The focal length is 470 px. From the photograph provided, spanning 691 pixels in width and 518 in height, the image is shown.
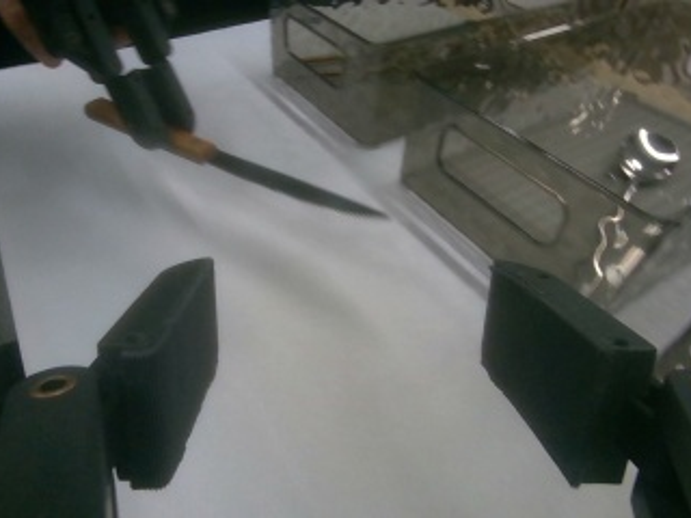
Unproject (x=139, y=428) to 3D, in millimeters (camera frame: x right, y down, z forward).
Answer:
(-30, 25, 66)

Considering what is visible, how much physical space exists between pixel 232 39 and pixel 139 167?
223mm

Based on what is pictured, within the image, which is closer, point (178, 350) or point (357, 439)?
point (178, 350)

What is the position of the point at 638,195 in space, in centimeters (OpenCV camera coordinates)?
(19.5, -4.3, 32.9)

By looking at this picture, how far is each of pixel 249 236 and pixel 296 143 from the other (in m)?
0.105

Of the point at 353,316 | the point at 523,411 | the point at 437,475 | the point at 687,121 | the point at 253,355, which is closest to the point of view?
the point at 523,411

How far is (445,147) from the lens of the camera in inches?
10.81

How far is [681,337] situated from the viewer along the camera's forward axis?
205 millimetres

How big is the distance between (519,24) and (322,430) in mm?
318

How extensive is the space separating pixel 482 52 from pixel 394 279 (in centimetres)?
15.3

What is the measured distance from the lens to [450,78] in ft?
0.952

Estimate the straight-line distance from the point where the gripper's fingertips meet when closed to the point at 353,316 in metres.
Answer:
0.135

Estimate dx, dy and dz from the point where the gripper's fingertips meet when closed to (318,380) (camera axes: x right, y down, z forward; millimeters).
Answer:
(-13, 50, 106)

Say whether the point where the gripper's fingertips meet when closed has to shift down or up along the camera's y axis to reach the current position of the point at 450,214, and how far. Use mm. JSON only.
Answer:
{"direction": "up", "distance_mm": 34}

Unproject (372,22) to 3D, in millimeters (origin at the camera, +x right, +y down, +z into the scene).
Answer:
(26, -232, 462)

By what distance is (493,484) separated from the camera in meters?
0.193

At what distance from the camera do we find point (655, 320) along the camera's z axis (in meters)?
0.258

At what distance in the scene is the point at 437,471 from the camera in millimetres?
195

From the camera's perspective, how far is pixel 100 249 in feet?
0.866

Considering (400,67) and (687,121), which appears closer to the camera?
(400,67)

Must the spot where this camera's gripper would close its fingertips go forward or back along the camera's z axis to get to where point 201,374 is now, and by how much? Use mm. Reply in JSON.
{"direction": "back", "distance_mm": 25}

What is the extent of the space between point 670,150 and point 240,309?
30.4 cm

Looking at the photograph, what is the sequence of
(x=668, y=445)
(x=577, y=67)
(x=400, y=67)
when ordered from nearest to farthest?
(x=668, y=445) → (x=400, y=67) → (x=577, y=67)

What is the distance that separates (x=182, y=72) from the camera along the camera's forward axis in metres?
0.419

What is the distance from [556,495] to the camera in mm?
192

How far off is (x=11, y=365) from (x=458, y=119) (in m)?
0.374

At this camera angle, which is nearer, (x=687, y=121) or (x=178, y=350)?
(x=178, y=350)
